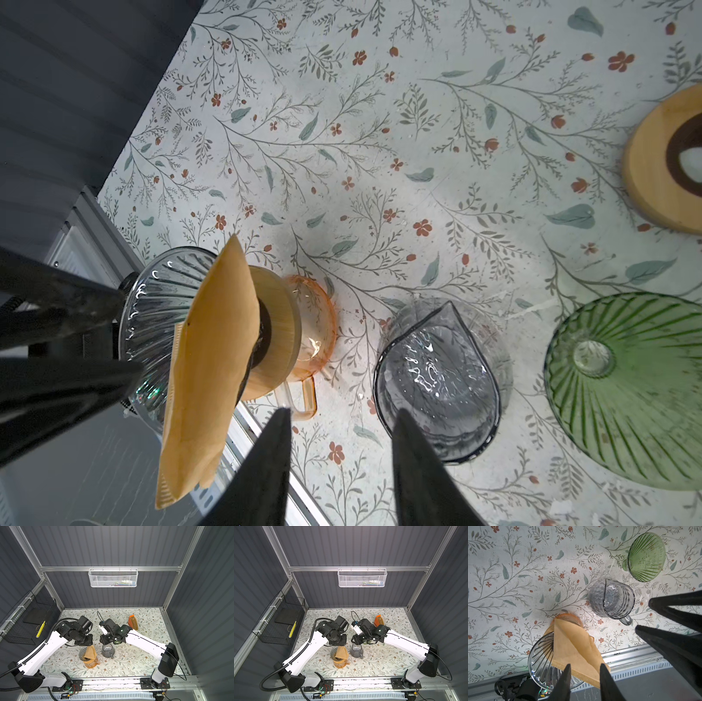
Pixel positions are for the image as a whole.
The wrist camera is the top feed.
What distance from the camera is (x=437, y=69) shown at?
0.30m

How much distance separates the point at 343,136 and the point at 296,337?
8.49 inches

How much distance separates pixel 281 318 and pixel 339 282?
10.2 centimetres

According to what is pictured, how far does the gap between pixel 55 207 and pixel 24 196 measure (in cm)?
4.2

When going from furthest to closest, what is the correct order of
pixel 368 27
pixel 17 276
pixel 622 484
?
pixel 368 27 → pixel 622 484 → pixel 17 276

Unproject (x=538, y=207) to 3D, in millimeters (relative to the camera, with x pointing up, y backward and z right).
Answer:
(46, -259, 161)

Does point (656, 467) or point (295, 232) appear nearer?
point (656, 467)

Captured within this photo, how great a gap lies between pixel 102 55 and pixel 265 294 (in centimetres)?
45.7

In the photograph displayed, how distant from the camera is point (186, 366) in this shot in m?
0.14

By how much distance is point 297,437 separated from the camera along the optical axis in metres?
0.32

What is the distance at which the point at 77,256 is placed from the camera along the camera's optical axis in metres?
0.48

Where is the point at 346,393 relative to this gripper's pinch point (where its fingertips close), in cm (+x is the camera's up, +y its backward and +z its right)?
(-7.6, -20.9, -0.2)

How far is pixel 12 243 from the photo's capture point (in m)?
0.46

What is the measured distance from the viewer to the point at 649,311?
17.7cm

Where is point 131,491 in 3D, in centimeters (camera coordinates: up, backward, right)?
(-28.5, -38.9, -29.0)

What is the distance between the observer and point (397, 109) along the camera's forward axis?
0.31m

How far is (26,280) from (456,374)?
0.922 feet

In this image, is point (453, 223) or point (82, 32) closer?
point (453, 223)

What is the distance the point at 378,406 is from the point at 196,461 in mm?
108

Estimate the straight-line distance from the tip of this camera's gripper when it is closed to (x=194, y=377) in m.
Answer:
0.08

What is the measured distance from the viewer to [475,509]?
10.14 inches

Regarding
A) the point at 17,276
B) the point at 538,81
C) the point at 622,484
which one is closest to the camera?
the point at 17,276

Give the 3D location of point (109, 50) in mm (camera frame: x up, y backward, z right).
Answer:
(289, -410, -351)

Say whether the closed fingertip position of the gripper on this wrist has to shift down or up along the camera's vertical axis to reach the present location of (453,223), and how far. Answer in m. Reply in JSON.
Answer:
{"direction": "up", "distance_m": 0.083}

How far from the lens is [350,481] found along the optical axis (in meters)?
0.30

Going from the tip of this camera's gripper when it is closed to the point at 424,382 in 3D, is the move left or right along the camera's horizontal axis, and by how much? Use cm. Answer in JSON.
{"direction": "right", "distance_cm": 7.2}

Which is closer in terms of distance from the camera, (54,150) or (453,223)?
(453,223)
